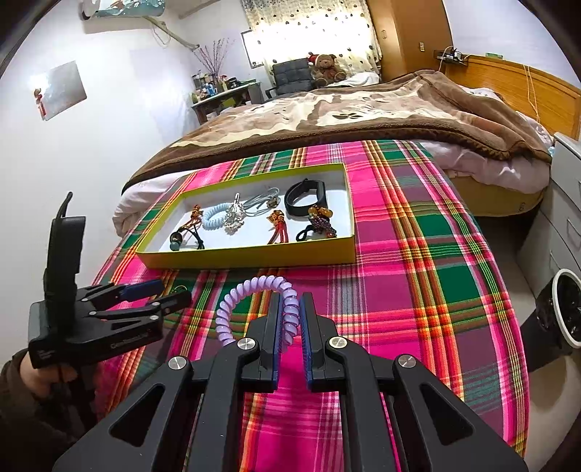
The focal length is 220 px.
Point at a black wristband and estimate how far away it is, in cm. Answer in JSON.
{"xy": [305, 186], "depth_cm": 30.0}
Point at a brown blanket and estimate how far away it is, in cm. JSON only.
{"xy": [430, 99], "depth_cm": 92.1}
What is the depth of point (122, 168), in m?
1.263
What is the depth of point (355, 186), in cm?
29.3
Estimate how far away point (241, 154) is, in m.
0.599
